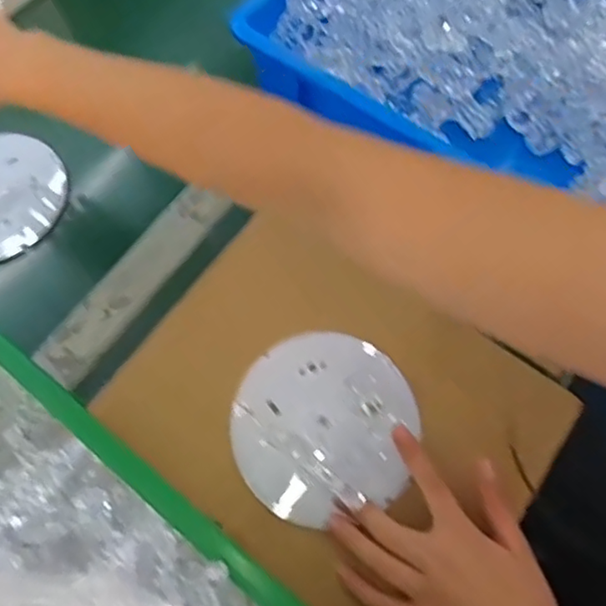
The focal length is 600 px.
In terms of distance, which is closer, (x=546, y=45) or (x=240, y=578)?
(x=240, y=578)

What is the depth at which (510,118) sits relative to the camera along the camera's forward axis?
50.6 centimetres

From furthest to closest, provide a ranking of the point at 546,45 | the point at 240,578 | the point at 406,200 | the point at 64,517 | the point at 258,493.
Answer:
the point at 546,45 > the point at 258,493 > the point at 64,517 > the point at 240,578 > the point at 406,200

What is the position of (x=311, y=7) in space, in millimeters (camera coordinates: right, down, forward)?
(8, -253, 487)

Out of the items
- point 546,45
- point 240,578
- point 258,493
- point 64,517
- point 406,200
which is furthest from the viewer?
point 546,45

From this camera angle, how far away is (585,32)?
47.2 cm

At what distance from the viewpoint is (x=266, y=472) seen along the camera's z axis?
1.400 feet

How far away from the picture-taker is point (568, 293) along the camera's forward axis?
0.826 ft

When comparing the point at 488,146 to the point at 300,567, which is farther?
the point at 488,146

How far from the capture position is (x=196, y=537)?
1.114ft

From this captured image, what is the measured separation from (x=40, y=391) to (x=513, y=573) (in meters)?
0.31

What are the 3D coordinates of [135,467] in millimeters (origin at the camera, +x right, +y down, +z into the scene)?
(-96, 92, 351)

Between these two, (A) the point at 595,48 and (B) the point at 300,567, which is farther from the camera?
(A) the point at 595,48

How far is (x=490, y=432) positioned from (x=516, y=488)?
0.04m

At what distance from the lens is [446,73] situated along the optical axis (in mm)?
496

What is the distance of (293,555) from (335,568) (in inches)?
1.11

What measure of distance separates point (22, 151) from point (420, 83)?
36.5 centimetres

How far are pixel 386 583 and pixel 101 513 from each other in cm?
18.2

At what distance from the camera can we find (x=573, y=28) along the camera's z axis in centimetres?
48.1

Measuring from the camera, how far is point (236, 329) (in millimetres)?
433

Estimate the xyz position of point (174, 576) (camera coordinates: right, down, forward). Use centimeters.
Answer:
(-7.3, 15.1, 35.3)

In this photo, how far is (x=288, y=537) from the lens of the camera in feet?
1.37

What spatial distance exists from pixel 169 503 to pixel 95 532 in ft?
0.21
